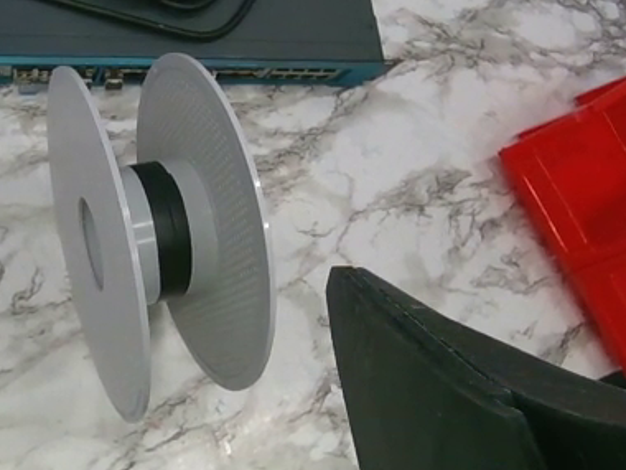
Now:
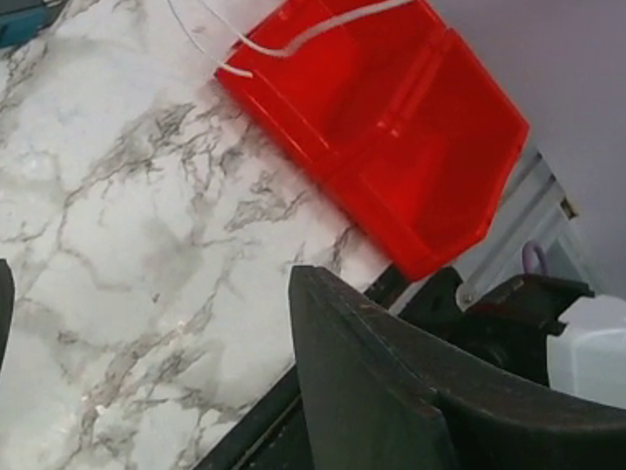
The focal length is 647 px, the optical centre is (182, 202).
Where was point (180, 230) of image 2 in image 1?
[433, 270]
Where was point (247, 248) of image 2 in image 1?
[485, 306]
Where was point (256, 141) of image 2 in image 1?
[516, 219]
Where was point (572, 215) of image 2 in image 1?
out of view
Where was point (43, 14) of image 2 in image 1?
[378, 68]
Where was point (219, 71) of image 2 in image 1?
[503, 151]
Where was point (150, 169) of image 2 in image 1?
[422, 213]
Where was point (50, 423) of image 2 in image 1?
[294, 381]
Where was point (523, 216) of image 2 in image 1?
out of view
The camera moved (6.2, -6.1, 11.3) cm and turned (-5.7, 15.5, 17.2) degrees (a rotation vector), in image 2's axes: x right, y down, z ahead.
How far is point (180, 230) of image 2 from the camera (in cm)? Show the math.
Same point in image 1: (433, 270)
Lens distortion: small
Without the rotation = (433, 270) rotated by (5.7, -15.5, -17.2) degrees = (248, 157)
Shift in y = 157 - 230 = -73 px
Pixels from centre = 157 - 202 = -45 px
Depth = (focal length * move down - pixels from centre * move ahead) / shift = (647 * (-6.1) - (-45) * 11.3) / (-73) = (-3946.7 - (-508.5)) / (-73) = -3438.2 / (-73) = 47.1 cm
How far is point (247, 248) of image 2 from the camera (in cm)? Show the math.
Same point in image 1: (485, 306)
Lens distortion: small
Without the rotation = (485, 306) rotated by (5.7, -15.5, -17.2) degrees = (299, 175)
Shift in y = 175 - 248 = -73 px
Pixels from centre = 175 - 202 = -27 px
Depth = (focal length * move down - pixels from centre * move ahead) / shift = (647 * (-6.1) - (-27) * 11.3) / (-73) = (-3946.7 - (-305.1)) / (-73) = -3641.6 / (-73) = 49.9 cm
